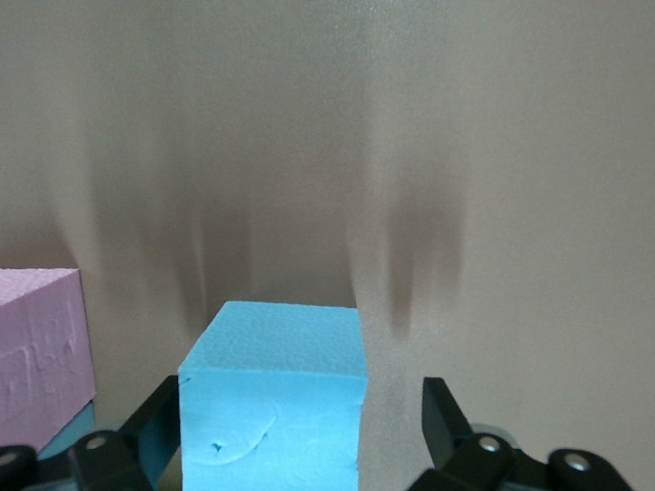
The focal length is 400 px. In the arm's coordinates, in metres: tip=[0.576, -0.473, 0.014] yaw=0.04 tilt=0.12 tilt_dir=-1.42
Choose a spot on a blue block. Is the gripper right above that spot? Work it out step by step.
Blue block: at (273, 378)
Where the gripper would land: (305, 399)
Gap right in the picture: about -0.007 m
Gap up in the picture: about 0.033 m
Picture right, in the arm's axes = (cos(yaw), sin(yaw)) = (cos(0.04), sin(0.04)) = (0.999, 0.040)
Picture up, in the arm's axes = (-sin(yaw), cos(yaw)) = (-0.040, 0.999)
Move = gap right * picture right + gap up * picture up = -0.007 * (0.999, 0.040) + 0.033 * (-0.040, 0.999) = (-0.008, 0.033) m
Goal = tip + move = (0.576, -0.473) + (-0.008, 0.033) = (0.568, -0.440) m
Length of the move = sqrt((-0.008)^2 + 0.033^2) = 0.034 m
Lined up (within 0.02 m)? 0.034 >= 0.02, so no
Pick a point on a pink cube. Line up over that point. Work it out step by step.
Pink cube: at (46, 368)
Where the gripper would land: (305, 399)
Gap right in the picture: about -0.102 m
Gap up in the picture: about 0.019 m
Picture right, in the arm's axes = (cos(yaw), sin(yaw)) = (cos(0.04), sin(0.04)) = (0.999, 0.040)
Picture up, in the arm's axes = (-sin(yaw), cos(yaw)) = (-0.040, 0.999)
Move = gap right * picture right + gap up * picture up = -0.102 * (0.999, 0.040) + 0.019 * (-0.040, 0.999) = (-0.103, 0.015) m
Goal = tip + move = (0.576, -0.473) + (-0.103, 0.015) = (0.473, -0.458) m
Length of the move = sqrt((-0.103)^2 + 0.015^2) = 0.104 m
Lined up to begin with (within 0.02 m)? 0.104 >= 0.02, so no
